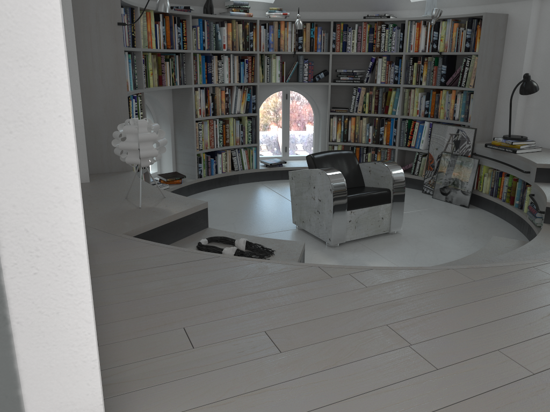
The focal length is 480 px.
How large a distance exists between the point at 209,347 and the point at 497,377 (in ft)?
2.83

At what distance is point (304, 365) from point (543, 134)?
15.2 ft

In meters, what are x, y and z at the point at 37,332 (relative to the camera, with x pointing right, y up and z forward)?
(-0.50, -0.30, 1.01)

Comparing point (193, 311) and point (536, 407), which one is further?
point (193, 311)

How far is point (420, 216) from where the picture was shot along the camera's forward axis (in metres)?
4.95

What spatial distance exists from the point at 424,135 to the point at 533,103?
1204 millimetres

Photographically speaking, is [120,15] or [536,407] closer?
[536,407]

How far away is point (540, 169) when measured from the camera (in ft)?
13.9

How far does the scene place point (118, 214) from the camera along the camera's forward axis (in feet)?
9.11

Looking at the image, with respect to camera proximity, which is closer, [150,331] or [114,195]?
[150,331]

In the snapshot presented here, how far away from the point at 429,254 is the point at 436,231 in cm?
61

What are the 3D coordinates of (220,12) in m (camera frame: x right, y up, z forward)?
(-0.67, 2.21, 5.86)

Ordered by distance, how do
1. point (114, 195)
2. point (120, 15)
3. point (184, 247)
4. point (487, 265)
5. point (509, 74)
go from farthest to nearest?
point (509, 74), point (120, 15), point (114, 195), point (184, 247), point (487, 265)

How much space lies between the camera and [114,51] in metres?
3.58

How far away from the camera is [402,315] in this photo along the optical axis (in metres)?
1.70

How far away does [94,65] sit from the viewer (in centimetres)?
355

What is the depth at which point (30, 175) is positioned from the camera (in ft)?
3.04

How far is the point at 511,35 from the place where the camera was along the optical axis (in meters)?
5.08

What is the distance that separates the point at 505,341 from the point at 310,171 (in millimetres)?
2800

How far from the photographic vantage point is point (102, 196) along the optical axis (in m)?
3.13

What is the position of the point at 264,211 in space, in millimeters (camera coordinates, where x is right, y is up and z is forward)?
(-112, -213, 5084)

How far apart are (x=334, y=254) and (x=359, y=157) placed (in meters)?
2.64

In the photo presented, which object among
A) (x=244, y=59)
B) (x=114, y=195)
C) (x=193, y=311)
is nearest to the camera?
(x=193, y=311)
